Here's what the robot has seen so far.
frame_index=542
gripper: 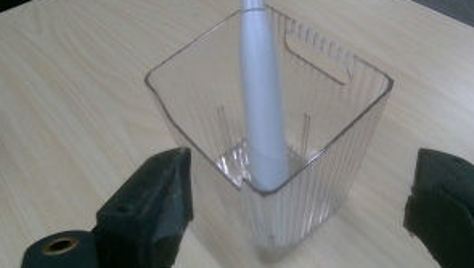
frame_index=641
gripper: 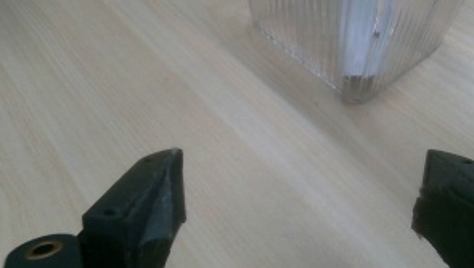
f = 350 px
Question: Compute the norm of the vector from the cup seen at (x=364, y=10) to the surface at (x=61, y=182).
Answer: Approximately 6.7in

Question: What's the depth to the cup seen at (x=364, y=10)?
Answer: Approximately 5.6in

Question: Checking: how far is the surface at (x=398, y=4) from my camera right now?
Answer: Approximately 5.3in

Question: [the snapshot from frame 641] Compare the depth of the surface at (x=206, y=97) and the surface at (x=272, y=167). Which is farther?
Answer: The surface at (x=206, y=97)

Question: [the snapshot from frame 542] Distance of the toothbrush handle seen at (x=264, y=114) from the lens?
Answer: Approximately 8.3in

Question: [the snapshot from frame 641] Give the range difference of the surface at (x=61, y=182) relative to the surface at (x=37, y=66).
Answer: Approximately -2.1in

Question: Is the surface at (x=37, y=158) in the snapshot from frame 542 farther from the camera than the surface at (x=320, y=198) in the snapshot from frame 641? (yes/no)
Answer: Yes

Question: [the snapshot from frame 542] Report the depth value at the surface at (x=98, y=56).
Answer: Approximately 15.7in

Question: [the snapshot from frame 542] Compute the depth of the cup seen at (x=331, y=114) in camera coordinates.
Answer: Approximately 8.8in

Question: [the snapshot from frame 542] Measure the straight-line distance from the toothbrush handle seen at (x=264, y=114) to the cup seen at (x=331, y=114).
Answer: Approximately 1.8in

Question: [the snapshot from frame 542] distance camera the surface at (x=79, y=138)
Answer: Approximately 12.8in

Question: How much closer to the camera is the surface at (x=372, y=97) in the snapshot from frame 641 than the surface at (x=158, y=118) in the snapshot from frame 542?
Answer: 5.6in

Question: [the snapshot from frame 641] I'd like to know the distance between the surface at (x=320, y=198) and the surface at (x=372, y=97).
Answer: Approximately 2.6in

